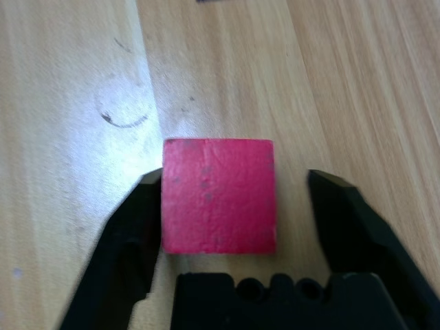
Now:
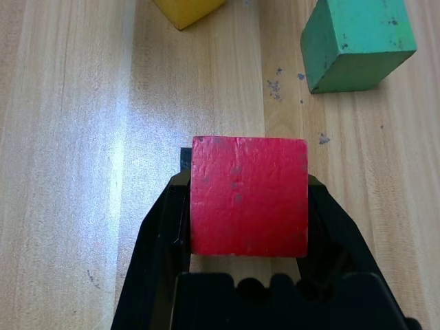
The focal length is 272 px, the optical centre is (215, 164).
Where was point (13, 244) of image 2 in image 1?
[33, 36]
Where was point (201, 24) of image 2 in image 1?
out of view
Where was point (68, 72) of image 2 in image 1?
out of view
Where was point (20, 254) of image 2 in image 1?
[43, 43]
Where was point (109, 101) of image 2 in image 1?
out of view
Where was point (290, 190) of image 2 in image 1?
moved
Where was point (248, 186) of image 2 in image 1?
moved
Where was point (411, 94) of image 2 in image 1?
out of view
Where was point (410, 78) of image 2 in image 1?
out of view
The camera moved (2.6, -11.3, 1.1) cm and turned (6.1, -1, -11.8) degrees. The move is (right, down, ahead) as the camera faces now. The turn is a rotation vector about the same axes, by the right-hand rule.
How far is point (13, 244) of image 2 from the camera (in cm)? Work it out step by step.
Match in image 1: (33, 36)
Lens distortion: small
Without the rotation = (33, 36) rotated by (-6.1, 1, 11.8) degrees = (74, 39)
Disparity in y = 39 - 244 = -205 px
Pixels from centre = 39 - 164 = -125 px
Depth = (focal length * move down - pixels from centre * move ahead) / disparity = (272 * (-11.3) - (-125) * 1.1) / (-205) = (-3073.6 - (-137.5)) / (-205) = -2936.1 / (-205) = 14.3 cm
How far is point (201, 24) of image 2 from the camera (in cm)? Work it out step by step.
Match in image 1: out of view, so can't triangulate
Estimated depth ≈ 18.0 cm
